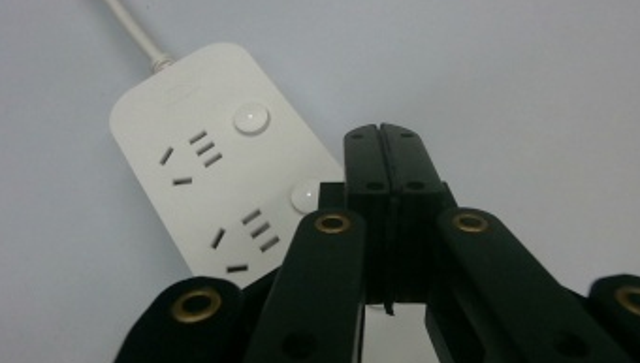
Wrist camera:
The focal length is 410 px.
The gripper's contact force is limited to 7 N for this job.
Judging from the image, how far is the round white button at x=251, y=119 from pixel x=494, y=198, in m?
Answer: 0.113 metres.
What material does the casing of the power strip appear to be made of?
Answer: White plastic
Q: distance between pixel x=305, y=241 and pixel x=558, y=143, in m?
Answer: 0.168 metres.
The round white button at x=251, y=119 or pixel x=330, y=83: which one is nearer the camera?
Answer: The round white button at x=251, y=119.
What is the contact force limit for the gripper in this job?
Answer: The gripper's contact force limit is 7 N.
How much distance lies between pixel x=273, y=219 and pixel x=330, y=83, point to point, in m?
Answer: 0.089 metres.
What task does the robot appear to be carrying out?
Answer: The robot appears to be moving its gripper towards a power strip, possibly to press one of its buttons.
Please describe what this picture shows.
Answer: A black robotic gripper with its jaws closed is positioned over a white power strip with sockets, round buttons and a white cable, set against a plain pale surface.
